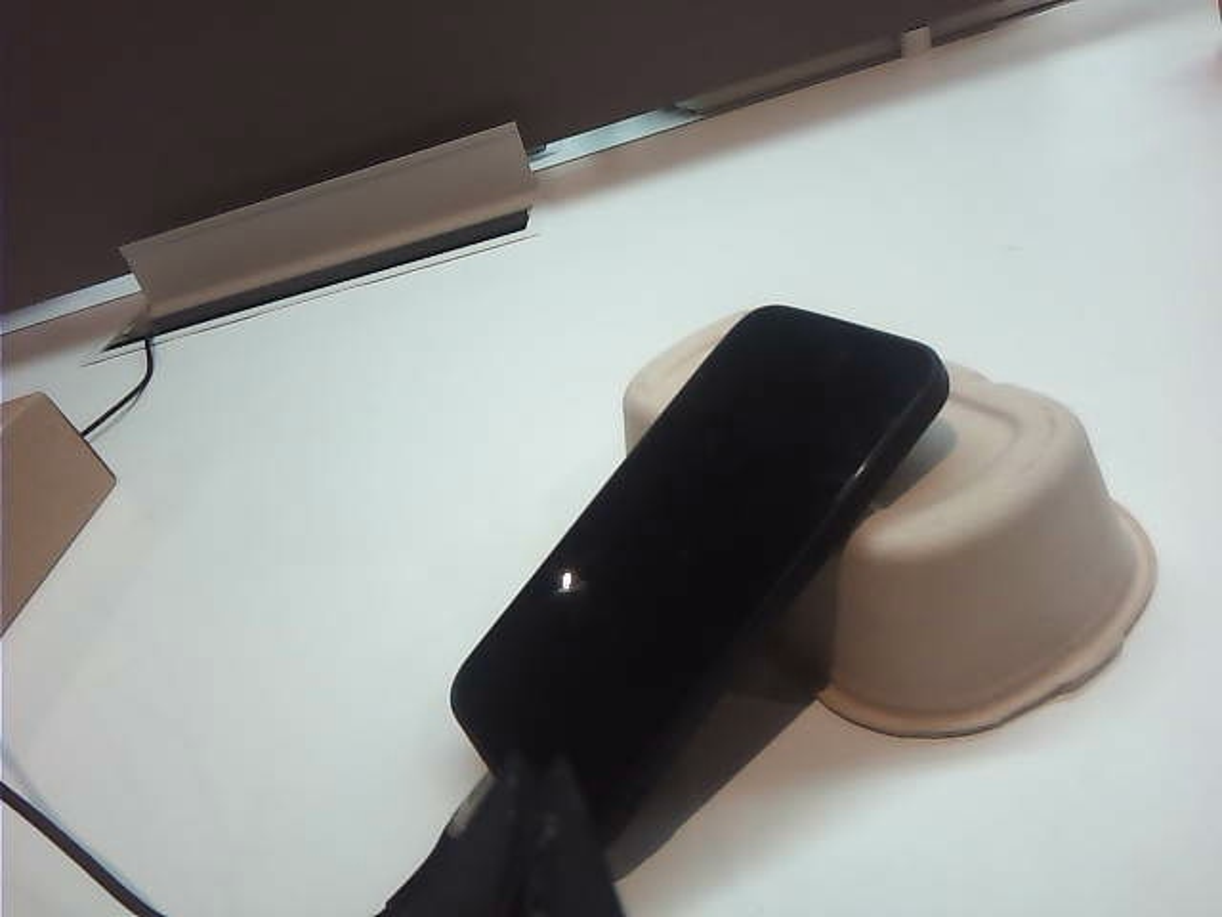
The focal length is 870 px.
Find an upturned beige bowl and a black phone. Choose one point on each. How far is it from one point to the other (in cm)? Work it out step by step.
Upturned beige bowl: at (995, 574), depth ~ 21.8 cm
Black phone: at (707, 553), depth ~ 23.2 cm
Difference across the image ~ 7.1 cm
Depth difference = 23.2 - 21.8 = 1.4 cm
Distance = sqrt(difference across the image**2 + depth difference**2) = sqrt(7.1**2 + 1.4**2) = 7.2 cm
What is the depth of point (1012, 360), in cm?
34.8
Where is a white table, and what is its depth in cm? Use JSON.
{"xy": [285, 574], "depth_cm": 37.7}
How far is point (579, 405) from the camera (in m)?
0.418
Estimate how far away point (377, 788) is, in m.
0.269
